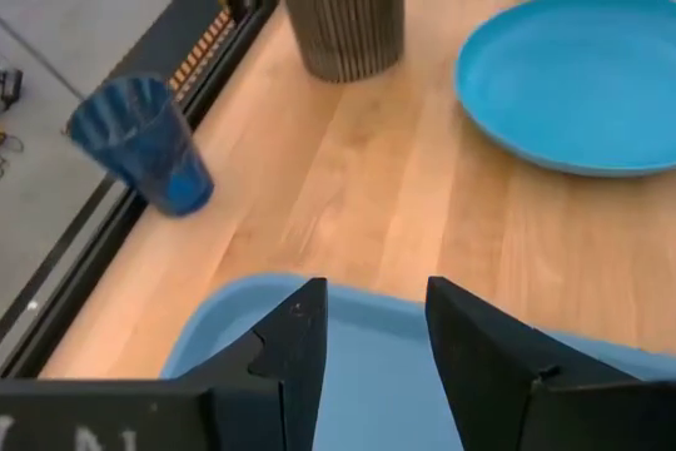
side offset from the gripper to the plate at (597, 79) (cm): 23.9 to the right
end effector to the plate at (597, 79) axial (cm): 32.3
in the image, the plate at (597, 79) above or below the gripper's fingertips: above
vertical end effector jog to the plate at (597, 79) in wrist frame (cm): 5.9 up
